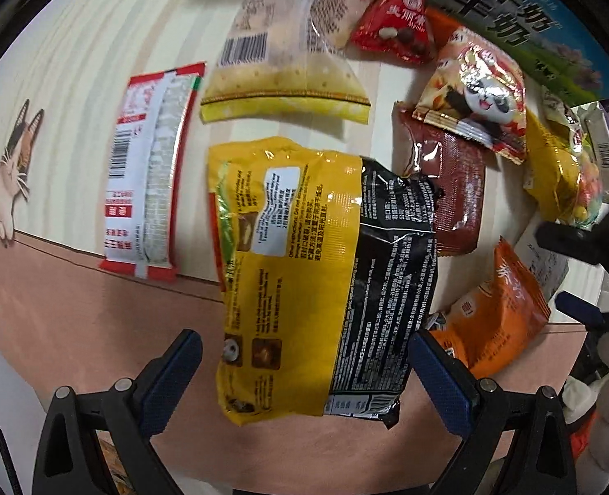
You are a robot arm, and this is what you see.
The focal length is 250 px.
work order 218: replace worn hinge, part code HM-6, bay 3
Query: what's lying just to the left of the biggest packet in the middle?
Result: a long red and white packet
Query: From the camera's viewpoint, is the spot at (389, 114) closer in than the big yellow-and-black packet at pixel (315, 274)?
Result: No
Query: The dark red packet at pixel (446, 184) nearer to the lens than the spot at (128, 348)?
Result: Yes
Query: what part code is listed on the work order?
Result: the part code is HM-6.
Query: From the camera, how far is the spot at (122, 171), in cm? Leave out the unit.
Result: 12.7
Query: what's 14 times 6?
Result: 84
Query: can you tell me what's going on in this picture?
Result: a robot gripper is reaching over a bunch of packaged snacks spread out on a light striped surface with a pinkish-brown edge.
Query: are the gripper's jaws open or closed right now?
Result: open
